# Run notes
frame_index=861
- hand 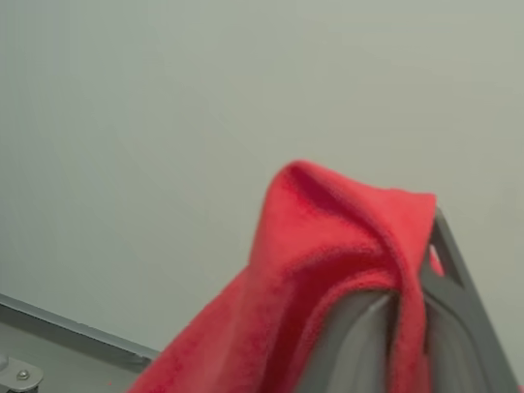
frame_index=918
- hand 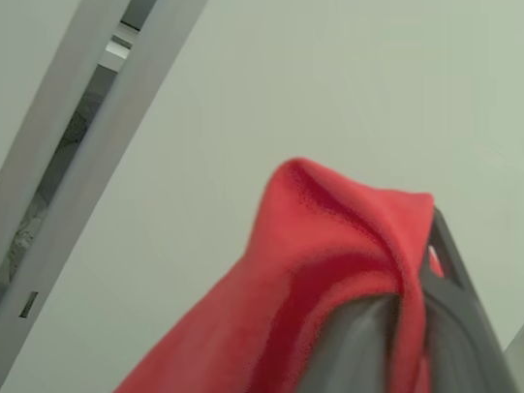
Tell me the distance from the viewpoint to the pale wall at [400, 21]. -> 566 millimeters
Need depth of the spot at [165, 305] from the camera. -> 654 millimeters
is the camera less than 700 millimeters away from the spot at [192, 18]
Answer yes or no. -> Yes
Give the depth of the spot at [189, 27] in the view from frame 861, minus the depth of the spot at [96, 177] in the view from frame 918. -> 100 millimeters
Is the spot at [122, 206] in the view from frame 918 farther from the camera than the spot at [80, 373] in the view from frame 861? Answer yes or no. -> No
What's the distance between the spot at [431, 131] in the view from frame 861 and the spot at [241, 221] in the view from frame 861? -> 302 millimeters
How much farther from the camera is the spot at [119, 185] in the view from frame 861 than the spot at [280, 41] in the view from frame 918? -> 235 millimeters
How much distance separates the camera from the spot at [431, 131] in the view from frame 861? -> 578 millimeters
